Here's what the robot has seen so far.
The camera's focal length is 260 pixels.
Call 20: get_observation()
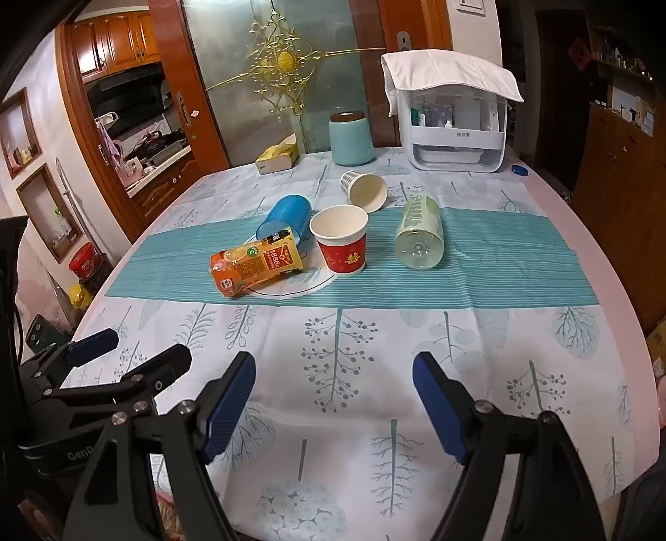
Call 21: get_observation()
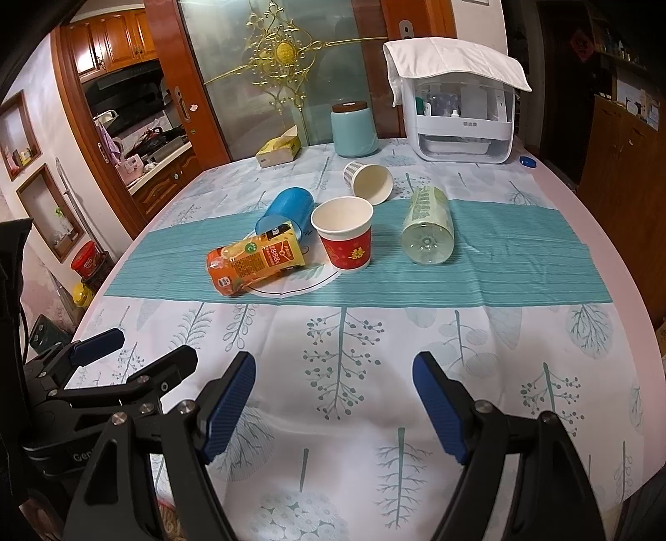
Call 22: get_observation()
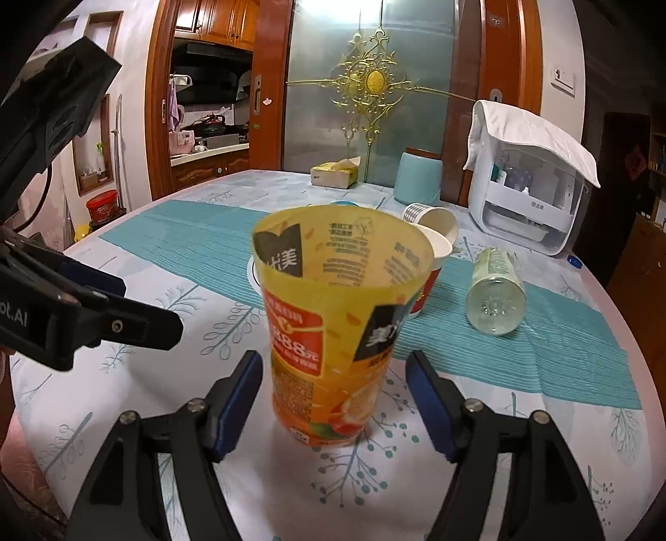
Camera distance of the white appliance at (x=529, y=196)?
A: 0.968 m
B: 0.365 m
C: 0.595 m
B
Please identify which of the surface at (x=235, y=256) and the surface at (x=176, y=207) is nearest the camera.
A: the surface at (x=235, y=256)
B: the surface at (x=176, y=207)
A
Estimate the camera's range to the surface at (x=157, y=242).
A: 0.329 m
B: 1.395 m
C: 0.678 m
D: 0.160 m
A
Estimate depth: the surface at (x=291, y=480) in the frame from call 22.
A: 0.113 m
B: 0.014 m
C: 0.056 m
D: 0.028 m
A
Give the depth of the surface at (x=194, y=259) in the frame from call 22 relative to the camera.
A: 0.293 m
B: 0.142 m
A
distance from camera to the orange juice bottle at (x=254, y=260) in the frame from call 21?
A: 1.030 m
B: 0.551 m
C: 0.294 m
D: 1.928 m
C
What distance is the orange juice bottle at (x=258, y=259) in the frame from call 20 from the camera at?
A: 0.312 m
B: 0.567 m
A
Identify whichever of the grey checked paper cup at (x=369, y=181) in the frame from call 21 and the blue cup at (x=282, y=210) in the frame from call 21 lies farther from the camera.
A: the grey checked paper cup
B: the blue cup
A
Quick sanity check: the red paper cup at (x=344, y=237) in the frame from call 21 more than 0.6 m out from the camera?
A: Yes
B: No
B
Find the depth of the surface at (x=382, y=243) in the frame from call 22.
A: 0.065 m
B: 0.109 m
B
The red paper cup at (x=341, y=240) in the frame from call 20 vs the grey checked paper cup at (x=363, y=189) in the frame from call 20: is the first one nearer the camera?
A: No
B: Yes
B
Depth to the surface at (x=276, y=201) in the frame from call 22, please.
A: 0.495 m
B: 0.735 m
A
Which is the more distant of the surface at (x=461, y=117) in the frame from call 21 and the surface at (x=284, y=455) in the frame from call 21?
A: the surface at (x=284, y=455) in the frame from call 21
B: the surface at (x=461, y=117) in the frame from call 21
B
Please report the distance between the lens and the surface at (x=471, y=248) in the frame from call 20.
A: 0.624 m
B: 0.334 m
B
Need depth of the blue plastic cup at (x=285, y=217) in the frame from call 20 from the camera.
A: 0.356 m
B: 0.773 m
A
